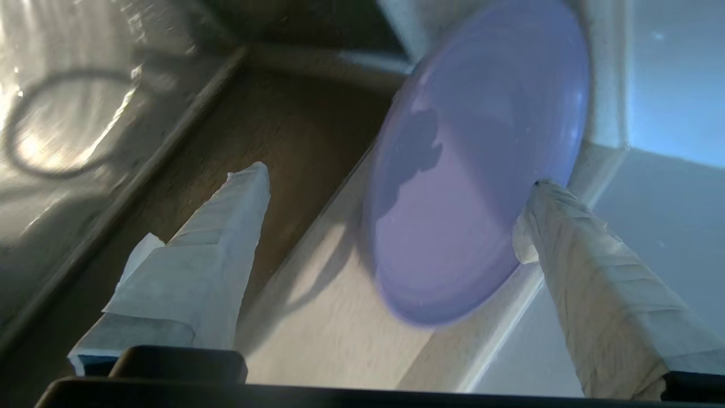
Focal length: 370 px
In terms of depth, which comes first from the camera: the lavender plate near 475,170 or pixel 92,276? lavender plate near 475,170
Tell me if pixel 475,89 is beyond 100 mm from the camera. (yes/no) Yes.
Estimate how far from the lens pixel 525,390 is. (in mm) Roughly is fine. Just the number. 273
